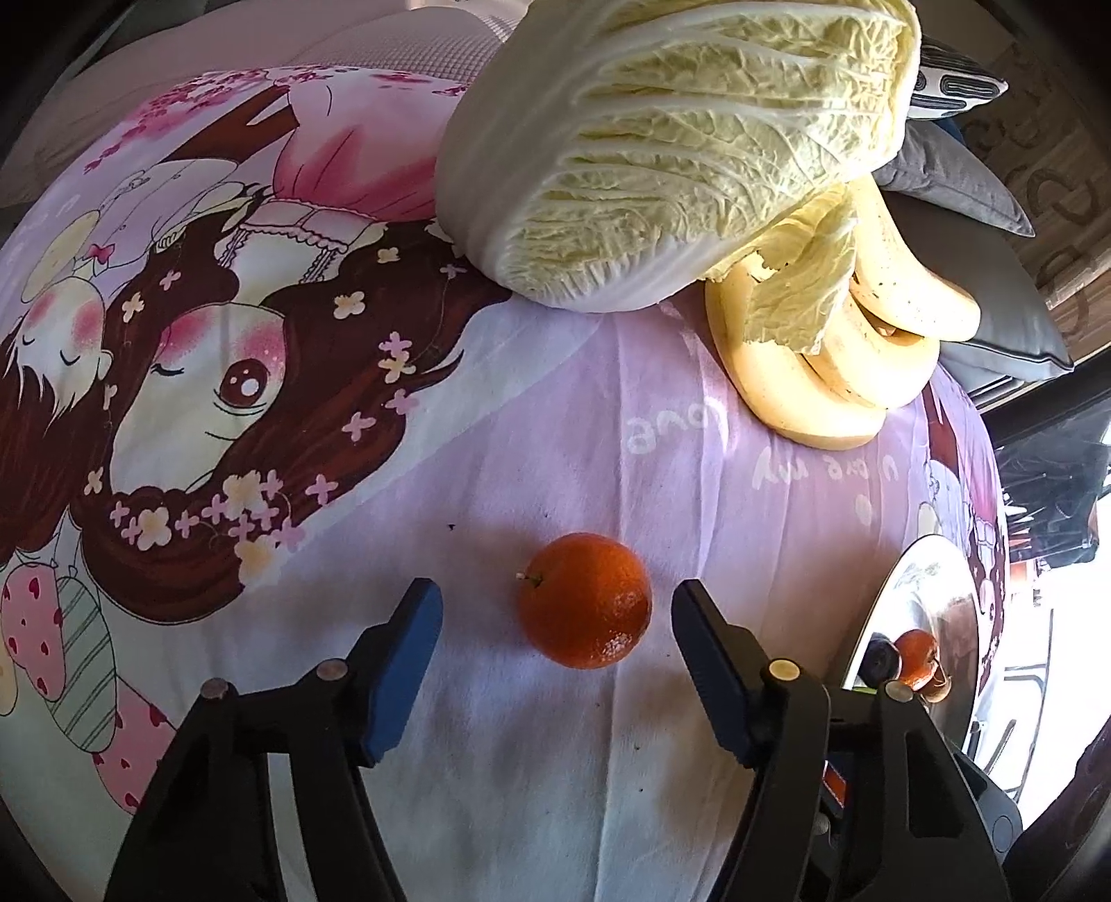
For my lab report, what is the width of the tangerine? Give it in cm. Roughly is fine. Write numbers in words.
Four centimetres.

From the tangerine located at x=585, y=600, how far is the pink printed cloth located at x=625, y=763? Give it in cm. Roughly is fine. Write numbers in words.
Seven centimetres.

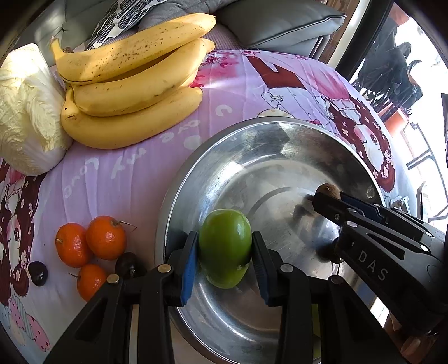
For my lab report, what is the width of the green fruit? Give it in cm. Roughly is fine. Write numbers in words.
Three centimetres.

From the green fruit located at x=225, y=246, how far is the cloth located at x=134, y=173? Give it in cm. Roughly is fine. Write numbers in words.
Eleven centimetres.

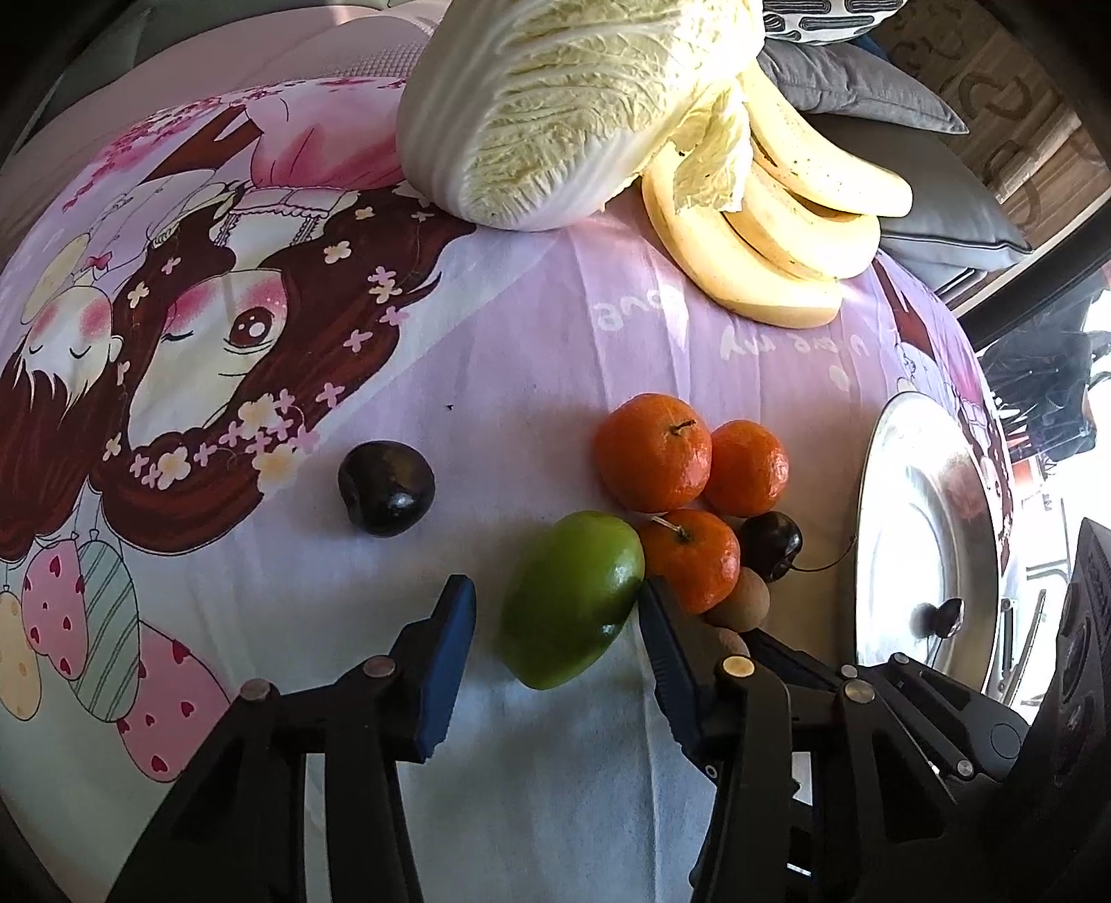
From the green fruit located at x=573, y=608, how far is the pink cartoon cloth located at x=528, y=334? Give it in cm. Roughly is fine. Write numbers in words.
Ten centimetres.

